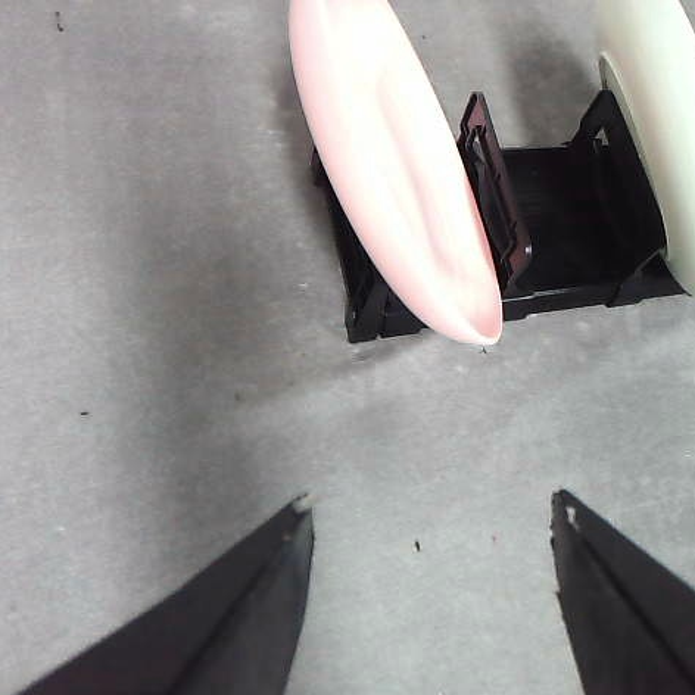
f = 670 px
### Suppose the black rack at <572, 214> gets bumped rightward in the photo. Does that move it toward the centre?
no

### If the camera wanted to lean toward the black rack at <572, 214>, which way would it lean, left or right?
right

